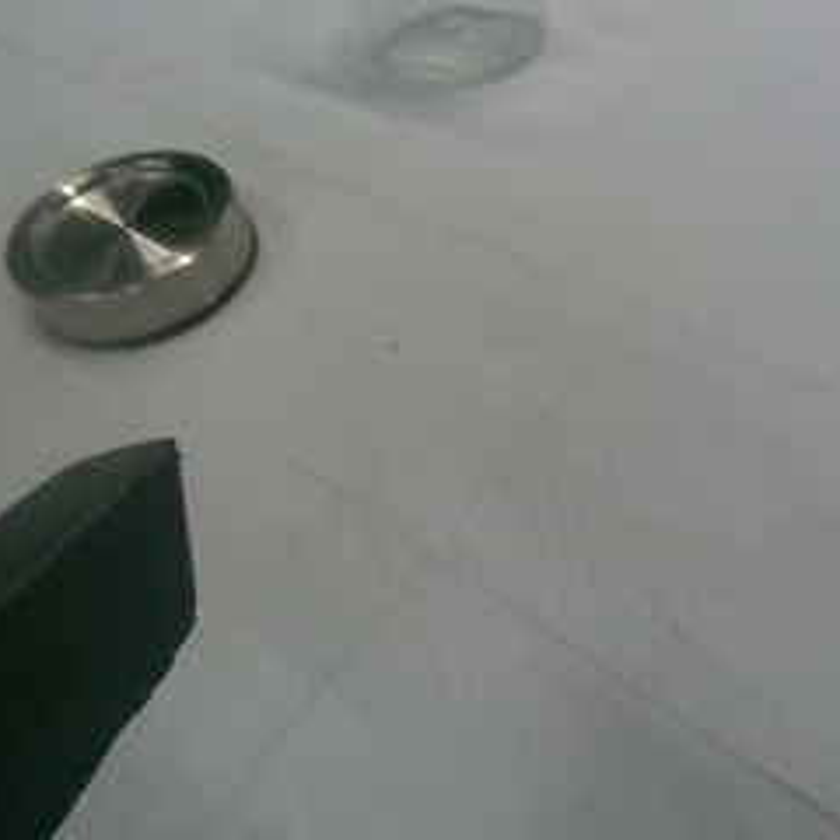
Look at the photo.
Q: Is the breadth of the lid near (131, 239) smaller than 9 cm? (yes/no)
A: Yes.
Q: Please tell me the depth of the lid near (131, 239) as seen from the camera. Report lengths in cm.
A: 23.0
